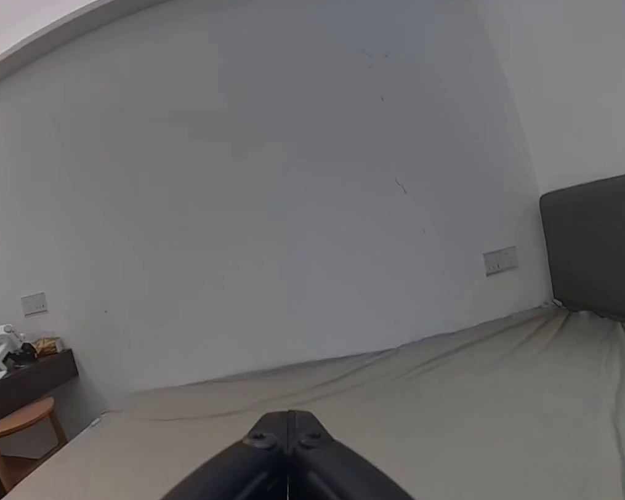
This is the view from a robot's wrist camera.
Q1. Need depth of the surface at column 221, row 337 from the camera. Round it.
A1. Its depth is about 138 centimeters.

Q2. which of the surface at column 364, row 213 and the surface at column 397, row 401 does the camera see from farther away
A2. The surface at column 364, row 213.

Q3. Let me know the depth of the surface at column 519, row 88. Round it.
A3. I'd say 135 centimeters.

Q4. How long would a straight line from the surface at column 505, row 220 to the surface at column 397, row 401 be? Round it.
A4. About 98 centimeters, straight-line.

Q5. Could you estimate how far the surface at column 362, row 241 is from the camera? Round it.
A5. 140 centimeters or so.

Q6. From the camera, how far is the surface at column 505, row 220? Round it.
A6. I'd say 142 centimeters.

